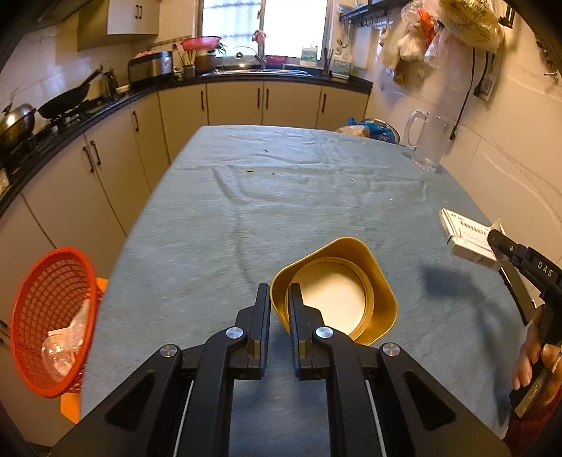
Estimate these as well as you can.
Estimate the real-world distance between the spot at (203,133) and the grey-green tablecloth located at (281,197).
The distance from the spot at (203,133) to the grey-green tablecloth located at (281,197) is 12.2 in.
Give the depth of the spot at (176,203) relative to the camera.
The camera is separated from the spot at (176,203) by 10.7 in.
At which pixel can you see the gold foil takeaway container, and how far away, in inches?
(337,292), 5.2 in
